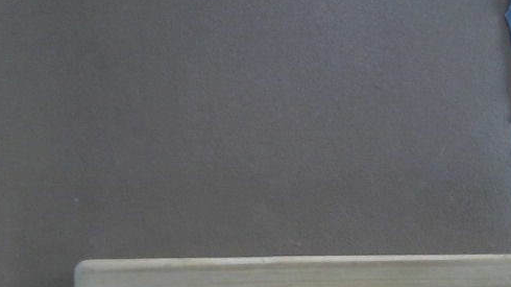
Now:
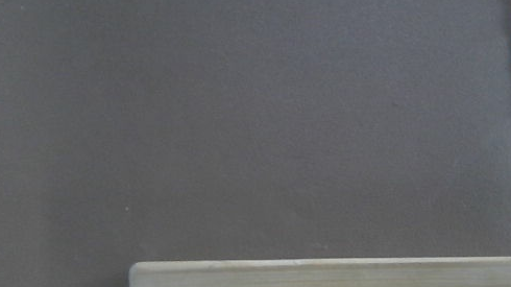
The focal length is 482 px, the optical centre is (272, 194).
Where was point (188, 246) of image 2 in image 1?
[144, 242]
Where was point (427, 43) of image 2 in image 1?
[411, 20]
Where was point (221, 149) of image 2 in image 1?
[183, 134]
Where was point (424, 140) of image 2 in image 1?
[408, 126]
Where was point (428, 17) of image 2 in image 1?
out of view
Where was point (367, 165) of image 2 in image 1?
[345, 153]
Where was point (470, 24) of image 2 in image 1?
[459, 0]
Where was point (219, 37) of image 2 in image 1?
[183, 9]
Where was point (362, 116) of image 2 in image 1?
[340, 99]
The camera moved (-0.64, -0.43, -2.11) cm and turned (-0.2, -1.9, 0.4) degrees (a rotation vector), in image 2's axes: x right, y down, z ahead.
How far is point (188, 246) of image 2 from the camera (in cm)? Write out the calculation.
Same point in image 1: (144, 242)
Lens distortion: small
Corrected for the turn = (144, 242) rotated by (0.2, 1.9, -0.4) degrees = (161, 241)
Disparity in x = 161 - 188 = -27 px
Pixels from centre = 161 - 272 = -111 px
Depth = (focal length * move right - pixels from centre * move ahead) / disparity = (482 * (-0.64) - (-111) * (-2.11)) / (-27) = (-308.48 - 234.21) / (-27) = -542.69 / (-27) = 20.1 cm
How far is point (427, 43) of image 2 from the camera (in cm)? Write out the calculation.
Same point in image 1: (411, 20)
Lens distortion: small
Corrected for the turn = (411, 20) rotated by (0.2, 1.9, -0.4) degrees = (427, 15)
Disparity in y = 15 - 43 = -28 px
Pixels from centre = 15 - 194 = -179 px
Depth = (focal length * move down - pixels from centre * move ahead) / disparity = (482 * (-0.43) - (-179) * (-2.11)) / (-28) = (-207.26 - 377.69) / (-28) = -584.95 / (-28) = 20.9 cm
